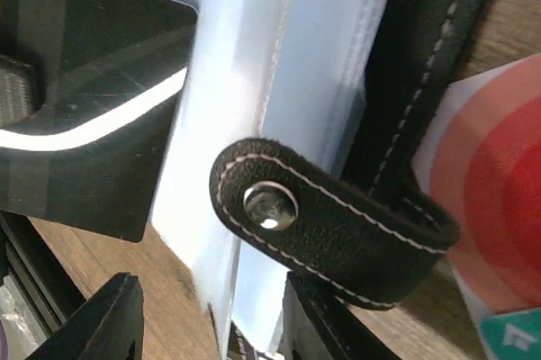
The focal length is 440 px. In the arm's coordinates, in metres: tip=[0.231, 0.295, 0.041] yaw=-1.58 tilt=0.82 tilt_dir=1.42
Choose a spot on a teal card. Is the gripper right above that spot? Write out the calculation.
Teal card: at (529, 340)
Spot straight below the gripper: (266, 266)
Error right in the picture ≈ 0.050 m
Error up in the picture ≈ 0.005 m (measured in the arm's xy plane; from this camera angle, the point appears below the landing spot)
Picture right, in the arm's axes = (cos(yaw), sin(yaw)) = (cos(-1.58), sin(-1.58)) = (-0.009, -1.000)
Picture up, in the arm's axes = (-sin(yaw), cos(yaw)) = (1.000, -0.009)
Move = error right · picture right + error up · picture up = 0.050 · (-0.009, -1.000) + 0.005 · (1.000, -0.009) = (0.005, -0.050) m
Target = tip + move = (0.231, 0.295) + (0.005, -0.050) = (0.236, 0.245) m
Distance to move = √(0.005² + (-0.050)²) = 0.050 m
Lined up (within 0.02 m)? 0.050 ≥ 0.02, so no
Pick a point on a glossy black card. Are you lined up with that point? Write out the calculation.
Glossy black card: at (109, 44)
Spot straight below the gripper: (266, 266)
Error right in the picture ≈ -0.047 m
Error up in the picture ≈ 0.050 m
Picture right, in the arm's axes = (cos(yaw), sin(yaw)) = (cos(-1.58), sin(-1.58)) = (-0.009, -1.000)
Picture up, in the arm's axes = (-sin(yaw), cos(yaw)) = (1.000, -0.009)
Move = error right · picture right + error up · picture up = -0.047 · (-0.009, -1.000) + 0.050 · (1.000, -0.009) = (0.050, 0.047) m
Target = tip + move = (0.231, 0.295) + (0.050, 0.047) = (0.281, 0.342) m
Distance to move = √(0.050² + 0.047²) = 0.069 m
Lined up (within 0.02 m)? 0.069 ≥ 0.02, so no
